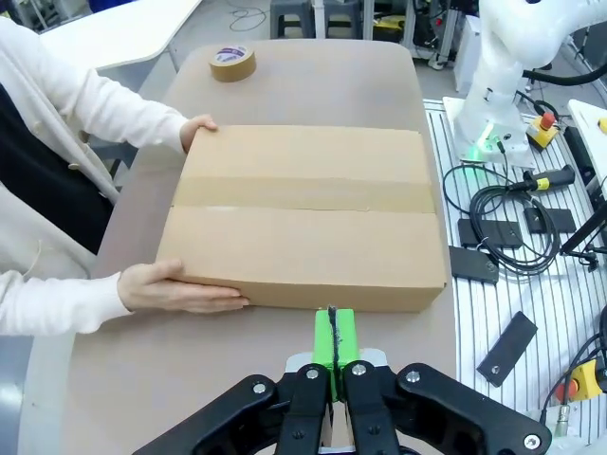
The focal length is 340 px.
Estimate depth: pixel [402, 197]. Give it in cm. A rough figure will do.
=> 44 centimetres.
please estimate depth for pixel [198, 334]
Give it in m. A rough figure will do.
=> 0.47 metres.
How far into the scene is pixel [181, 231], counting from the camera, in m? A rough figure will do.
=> 0.43 metres.
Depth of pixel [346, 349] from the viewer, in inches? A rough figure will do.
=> 5 inches.
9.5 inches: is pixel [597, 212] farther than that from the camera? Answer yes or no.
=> Yes.
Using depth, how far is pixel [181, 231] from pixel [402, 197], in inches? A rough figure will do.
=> 12 inches.
